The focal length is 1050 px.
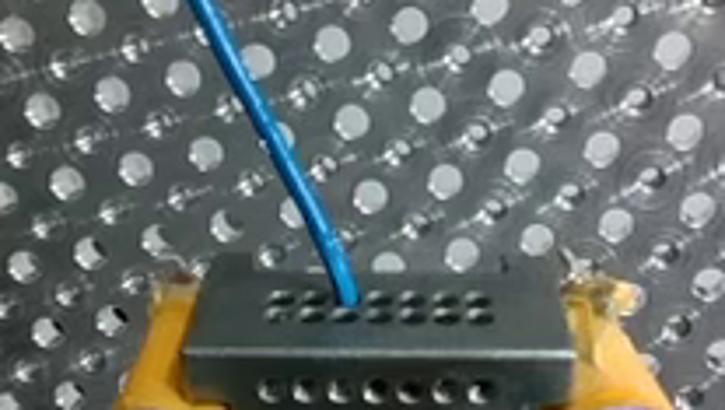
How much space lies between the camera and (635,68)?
0.885ft

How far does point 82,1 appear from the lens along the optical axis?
0.278 metres

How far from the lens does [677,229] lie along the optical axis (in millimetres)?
286

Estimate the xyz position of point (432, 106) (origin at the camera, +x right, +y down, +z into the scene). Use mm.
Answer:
(18, -25, 275)

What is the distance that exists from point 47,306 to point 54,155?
0.145 ft

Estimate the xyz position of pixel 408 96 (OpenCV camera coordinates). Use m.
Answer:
(0.012, -0.028, 0.274)

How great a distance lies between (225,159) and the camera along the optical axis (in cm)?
28.3

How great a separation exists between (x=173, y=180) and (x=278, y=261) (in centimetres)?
3.6

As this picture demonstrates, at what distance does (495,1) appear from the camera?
0.266 m

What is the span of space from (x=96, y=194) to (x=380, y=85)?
8.3 centimetres

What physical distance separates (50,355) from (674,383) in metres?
0.180

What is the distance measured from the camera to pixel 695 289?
29.2 cm

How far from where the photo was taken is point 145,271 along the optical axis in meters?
0.294

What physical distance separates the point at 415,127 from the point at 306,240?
0.043 meters

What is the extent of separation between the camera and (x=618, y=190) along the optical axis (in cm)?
27.9

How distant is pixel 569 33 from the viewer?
267 millimetres

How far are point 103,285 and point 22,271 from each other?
0.077ft

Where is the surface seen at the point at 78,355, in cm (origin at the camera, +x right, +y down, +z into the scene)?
(-8.2, 4.4, 30.4)
